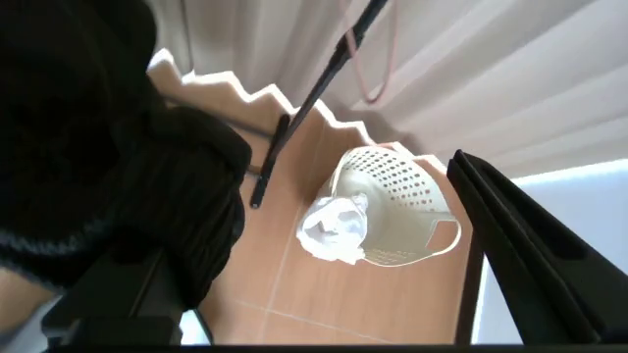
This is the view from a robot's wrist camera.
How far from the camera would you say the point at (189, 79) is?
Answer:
Approximately 125.3 centimetres.
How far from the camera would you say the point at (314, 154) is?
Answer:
Approximately 135.1 centimetres.
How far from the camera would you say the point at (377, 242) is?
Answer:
Approximately 121.8 centimetres.
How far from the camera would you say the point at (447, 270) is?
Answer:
Approximately 143.6 centimetres.
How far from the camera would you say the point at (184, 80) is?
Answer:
Approximately 124.8 centimetres.
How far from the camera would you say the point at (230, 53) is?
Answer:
Approximately 113.4 centimetres.
